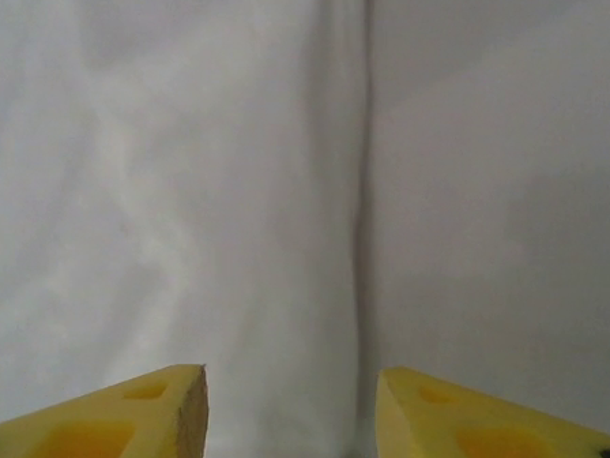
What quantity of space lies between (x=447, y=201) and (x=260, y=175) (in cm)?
5.7

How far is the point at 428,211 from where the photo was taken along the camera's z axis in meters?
0.145

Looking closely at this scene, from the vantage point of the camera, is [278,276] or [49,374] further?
[49,374]

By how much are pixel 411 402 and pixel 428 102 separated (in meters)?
0.090

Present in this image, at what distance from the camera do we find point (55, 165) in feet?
0.666

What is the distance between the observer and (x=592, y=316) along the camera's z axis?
0.129 metres

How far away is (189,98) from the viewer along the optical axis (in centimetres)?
17.6

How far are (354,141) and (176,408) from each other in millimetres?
97

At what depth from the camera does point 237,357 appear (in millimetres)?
170

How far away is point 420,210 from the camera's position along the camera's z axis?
0.477 ft

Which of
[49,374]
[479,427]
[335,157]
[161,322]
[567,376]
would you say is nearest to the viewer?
[479,427]

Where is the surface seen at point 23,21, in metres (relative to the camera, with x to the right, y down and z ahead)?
(-0.116, -0.085, 0.210)

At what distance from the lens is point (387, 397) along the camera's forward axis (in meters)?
0.087

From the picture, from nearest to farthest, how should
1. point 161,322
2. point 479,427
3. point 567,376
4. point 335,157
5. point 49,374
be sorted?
point 479,427
point 567,376
point 335,157
point 161,322
point 49,374

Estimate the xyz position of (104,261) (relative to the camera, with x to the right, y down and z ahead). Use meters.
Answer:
(-0.073, 0.012, 0.193)

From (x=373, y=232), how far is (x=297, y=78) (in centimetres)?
5.2

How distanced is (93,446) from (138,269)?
11.7 centimetres

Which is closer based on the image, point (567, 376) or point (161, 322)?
point (567, 376)

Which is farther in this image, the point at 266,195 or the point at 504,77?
the point at 266,195

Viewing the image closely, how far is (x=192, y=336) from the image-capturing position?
0.580 feet

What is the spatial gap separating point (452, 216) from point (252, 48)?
3.18 inches

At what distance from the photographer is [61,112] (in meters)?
0.201

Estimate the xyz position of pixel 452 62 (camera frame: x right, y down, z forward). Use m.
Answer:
(0.039, -0.044, 0.141)
